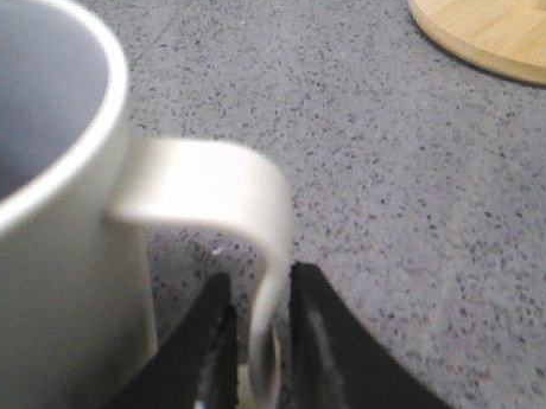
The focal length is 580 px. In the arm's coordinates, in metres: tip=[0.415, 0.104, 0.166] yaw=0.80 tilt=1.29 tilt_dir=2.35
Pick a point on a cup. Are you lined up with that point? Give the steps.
Cup: pixel (10, 59)
Where the gripper would land if lowered straight down: (267, 312)
Offset right in the image ~ -0.051 m
Offset up in the image ~ 0.028 m
Image right, in the arm's axes = (cos(yaw), sin(yaw)) = (cos(0.80), sin(0.80)) = (0.697, 0.717)
Image up, in the arm's axes = (-sin(yaw), cos(yaw)) = (-0.717, 0.697)
Move = offset right * image right + offset up * image up = -0.051 * (0.697, 0.717) + 0.028 * (-0.717, 0.697) = (-0.056, -0.017) m
Target = tip + move = (0.415, 0.104) + (-0.056, -0.017) = (0.359, 0.087) m
Distance to move = sqrt((-0.056)**2 + (-0.017)**2) = 0.059 m
Lined up (within 0.02 m)? 0.059 >= 0.02, so no
